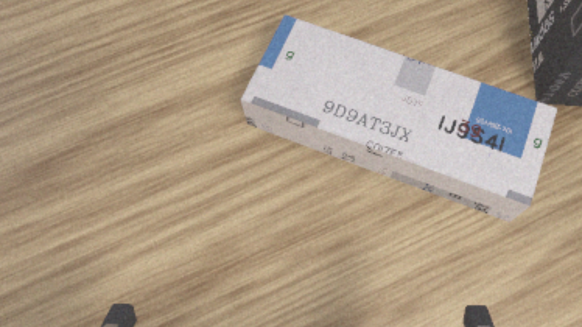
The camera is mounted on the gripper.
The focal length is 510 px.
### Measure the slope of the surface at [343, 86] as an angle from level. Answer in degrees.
Approx. 0 degrees

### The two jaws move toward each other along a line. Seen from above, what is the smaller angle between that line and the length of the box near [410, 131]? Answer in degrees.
Approx. 22 degrees

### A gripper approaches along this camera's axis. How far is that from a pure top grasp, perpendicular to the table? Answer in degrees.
Approx. 23 degrees

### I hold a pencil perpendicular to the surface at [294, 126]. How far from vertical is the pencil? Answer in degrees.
Approx. 89 degrees

